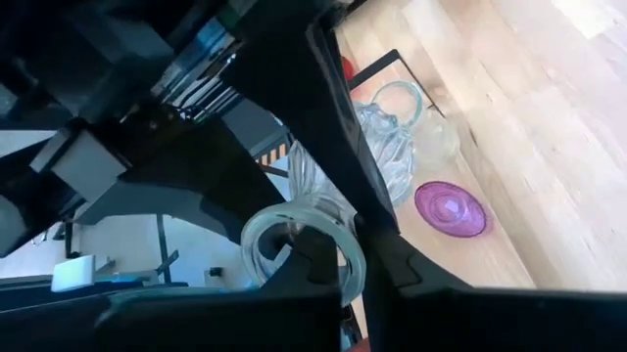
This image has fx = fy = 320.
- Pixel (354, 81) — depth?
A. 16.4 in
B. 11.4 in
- B.
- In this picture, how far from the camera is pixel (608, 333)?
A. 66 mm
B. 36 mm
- B.
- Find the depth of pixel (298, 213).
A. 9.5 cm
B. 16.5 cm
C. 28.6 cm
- A.
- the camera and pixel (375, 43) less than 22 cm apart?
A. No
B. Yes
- A.
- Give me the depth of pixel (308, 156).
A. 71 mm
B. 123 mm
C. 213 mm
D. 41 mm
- B.
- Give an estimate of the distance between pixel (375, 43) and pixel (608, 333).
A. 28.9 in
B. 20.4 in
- B.
